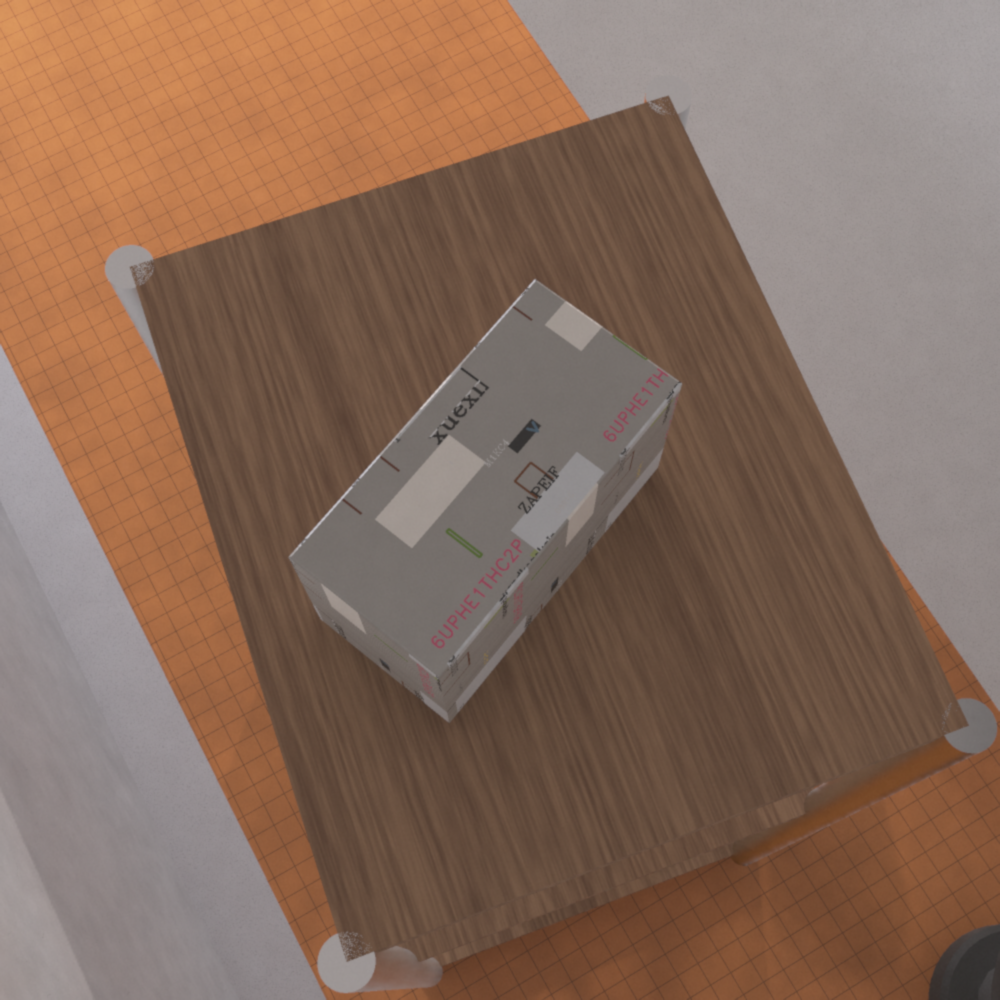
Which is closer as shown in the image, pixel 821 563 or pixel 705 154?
pixel 821 563

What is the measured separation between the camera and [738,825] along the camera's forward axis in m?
0.729

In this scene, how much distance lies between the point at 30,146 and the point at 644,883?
30.62 inches

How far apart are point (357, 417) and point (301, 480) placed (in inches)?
1.30

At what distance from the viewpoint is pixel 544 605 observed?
1.679ft

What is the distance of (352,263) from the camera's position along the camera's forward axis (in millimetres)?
561

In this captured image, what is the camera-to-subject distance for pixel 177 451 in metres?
1.081

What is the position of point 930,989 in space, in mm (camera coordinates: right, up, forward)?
(291, -331, 943)

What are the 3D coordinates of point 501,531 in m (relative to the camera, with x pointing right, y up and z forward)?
(0.000, -0.010, 0.439)

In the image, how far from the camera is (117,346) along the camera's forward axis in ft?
3.645

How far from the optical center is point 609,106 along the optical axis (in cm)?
197.6

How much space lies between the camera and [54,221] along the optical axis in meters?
1.149

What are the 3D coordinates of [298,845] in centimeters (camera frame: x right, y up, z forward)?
(-14.2, -24.4, 98.4)

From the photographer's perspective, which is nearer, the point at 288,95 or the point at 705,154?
the point at 288,95

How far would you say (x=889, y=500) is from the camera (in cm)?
178.1

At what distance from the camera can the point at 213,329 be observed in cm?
55.2

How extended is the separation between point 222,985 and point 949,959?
89.1 centimetres

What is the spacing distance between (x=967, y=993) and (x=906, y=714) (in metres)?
0.510

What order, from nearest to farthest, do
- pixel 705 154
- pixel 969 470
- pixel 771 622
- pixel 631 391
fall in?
pixel 631 391 → pixel 771 622 → pixel 969 470 → pixel 705 154

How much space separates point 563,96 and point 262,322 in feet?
2.312

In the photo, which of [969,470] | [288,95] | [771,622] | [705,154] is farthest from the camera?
[705,154]

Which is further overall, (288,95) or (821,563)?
(288,95)

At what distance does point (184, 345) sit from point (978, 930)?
2.266ft
